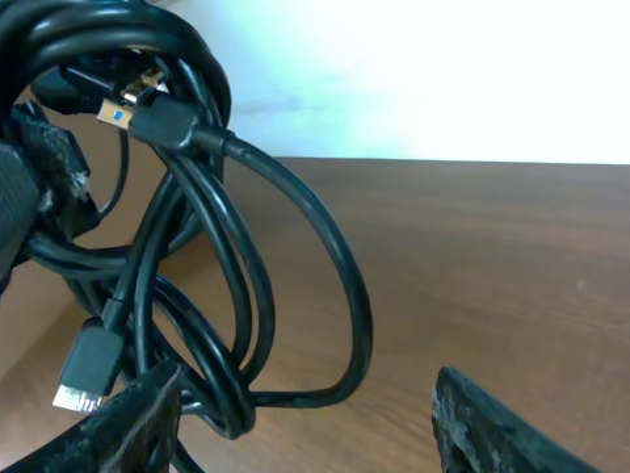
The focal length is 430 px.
Operator: Tell me which of pixel (572,174) and pixel (372,151) sits nearer to the lens.
Robot: pixel (572,174)
Operator: Quick check: how far is pixel (99,381) from pixel (481,364) (centimeters)?
Robot: 41.7 cm
Operator: How far does pixel (169,404) lie from the point of view of this shot (centimeters)?
Robot: 8.5 cm
